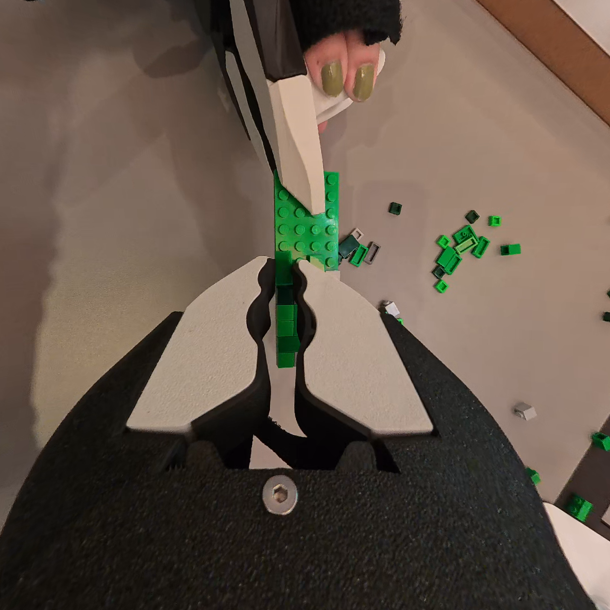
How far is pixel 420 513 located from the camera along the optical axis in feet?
0.168

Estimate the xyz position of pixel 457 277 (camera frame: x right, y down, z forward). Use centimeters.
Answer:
(11.9, -2.3, 24.9)

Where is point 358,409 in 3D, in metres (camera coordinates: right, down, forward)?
(0.011, 0.023, 0.070)

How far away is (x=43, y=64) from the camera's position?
17.6cm

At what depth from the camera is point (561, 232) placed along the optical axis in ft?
0.867

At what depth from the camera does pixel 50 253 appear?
18.8cm

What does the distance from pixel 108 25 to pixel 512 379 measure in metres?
0.397

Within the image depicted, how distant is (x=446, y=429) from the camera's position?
6.8cm

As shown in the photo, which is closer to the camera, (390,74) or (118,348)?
(118,348)

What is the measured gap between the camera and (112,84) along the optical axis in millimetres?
186

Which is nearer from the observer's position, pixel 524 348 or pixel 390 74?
pixel 390 74

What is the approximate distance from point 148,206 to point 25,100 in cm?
10.2

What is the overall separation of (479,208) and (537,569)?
0.826 ft

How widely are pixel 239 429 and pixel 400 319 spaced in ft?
0.625

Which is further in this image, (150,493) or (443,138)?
(443,138)

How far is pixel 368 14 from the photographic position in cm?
10.3

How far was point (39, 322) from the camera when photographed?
0.623ft

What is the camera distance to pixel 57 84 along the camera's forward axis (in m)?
0.179

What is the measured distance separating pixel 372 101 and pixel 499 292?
0.180 m

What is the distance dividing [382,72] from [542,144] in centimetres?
14.5

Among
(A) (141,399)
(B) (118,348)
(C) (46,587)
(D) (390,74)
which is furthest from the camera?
(D) (390,74)

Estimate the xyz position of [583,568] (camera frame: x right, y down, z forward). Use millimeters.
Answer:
(229, 218, 286)

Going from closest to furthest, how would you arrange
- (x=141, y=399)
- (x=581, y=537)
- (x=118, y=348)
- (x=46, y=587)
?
(x=46, y=587), (x=141, y=399), (x=118, y=348), (x=581, y=537)
